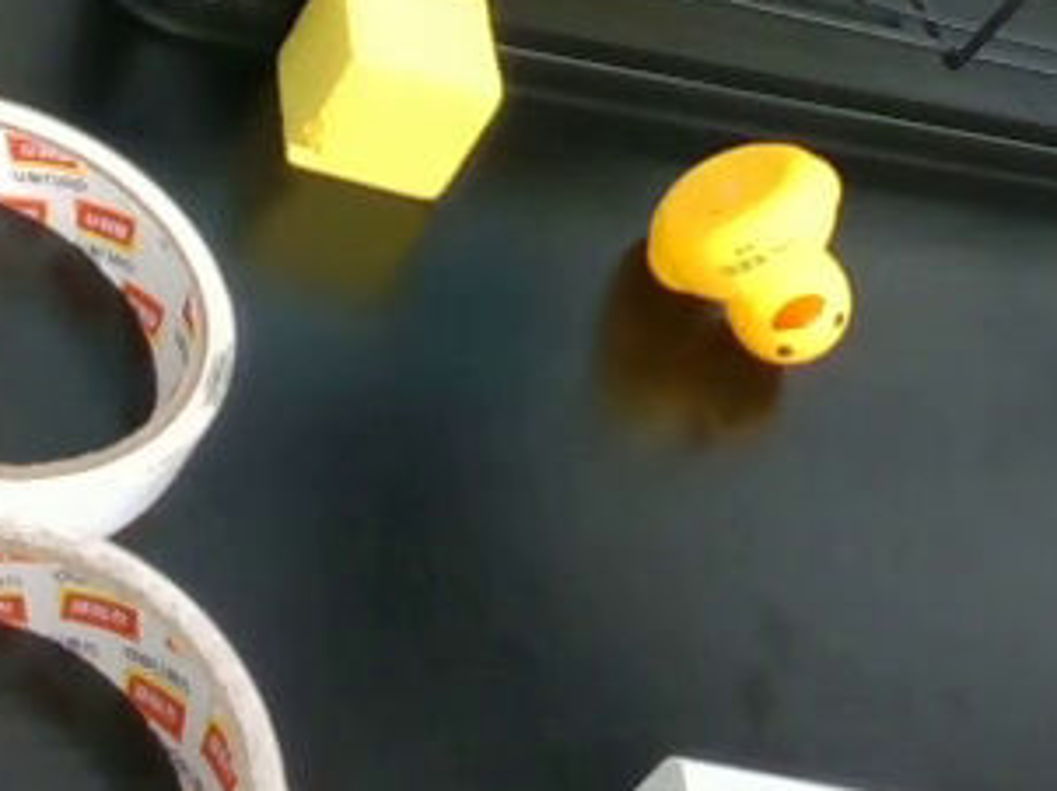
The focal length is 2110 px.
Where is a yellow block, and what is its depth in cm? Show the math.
Pixel: (390, 85)
Edges: (286, 46), (493, 110)
Size in the image = √((493 − 286)² + (110 − 46)²) = 217 px
True size ≈ 5.0 cm
Distance = focal length × true size / size in the image = 2110 × 5.0 / 217 = 48.6 cm
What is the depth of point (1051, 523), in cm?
51.9
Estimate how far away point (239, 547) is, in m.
0.384
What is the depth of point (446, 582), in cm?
40.4
